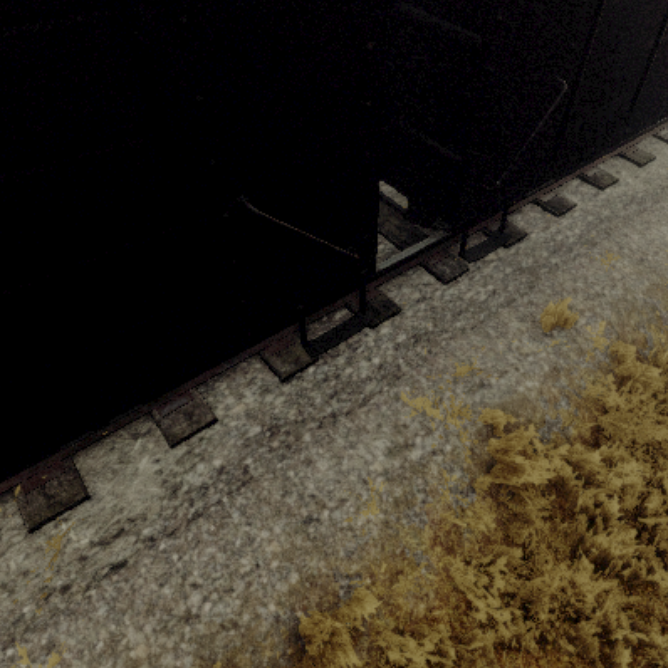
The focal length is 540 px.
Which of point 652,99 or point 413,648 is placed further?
point 652,99

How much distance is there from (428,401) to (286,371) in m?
1.33

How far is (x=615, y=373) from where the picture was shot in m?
5.41

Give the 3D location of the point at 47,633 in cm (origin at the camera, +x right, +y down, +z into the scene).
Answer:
(-183, 194, 397)

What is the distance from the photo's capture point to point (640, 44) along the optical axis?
457 centimetres

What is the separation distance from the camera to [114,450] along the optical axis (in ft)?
15.2

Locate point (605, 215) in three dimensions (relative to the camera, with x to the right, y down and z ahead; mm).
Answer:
(3615, -1574, 6625)

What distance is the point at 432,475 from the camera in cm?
459

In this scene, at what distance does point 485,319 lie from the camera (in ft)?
18.5

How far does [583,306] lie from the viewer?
571 centimetres

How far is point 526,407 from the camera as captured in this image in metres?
5.01

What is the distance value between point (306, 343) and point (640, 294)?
419cm

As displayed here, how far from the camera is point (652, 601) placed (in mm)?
4191

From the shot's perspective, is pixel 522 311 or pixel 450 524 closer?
pixel 450 524

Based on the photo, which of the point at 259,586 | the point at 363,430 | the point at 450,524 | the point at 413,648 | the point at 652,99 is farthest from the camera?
the point at 652,99

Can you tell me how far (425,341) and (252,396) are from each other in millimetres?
1749

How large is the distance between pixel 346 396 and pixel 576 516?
2.25 m

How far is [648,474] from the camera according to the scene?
458 centimetres

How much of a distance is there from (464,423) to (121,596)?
290cm

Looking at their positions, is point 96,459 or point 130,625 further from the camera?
point 96,459

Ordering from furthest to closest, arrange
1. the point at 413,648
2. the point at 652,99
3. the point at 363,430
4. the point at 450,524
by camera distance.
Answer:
the point at 652,99
the point at 363,430
the point at 450,524
the point at 413,648

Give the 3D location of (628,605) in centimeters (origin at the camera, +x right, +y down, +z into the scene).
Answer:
(240, 219, 424)

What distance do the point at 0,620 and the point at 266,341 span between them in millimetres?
2652
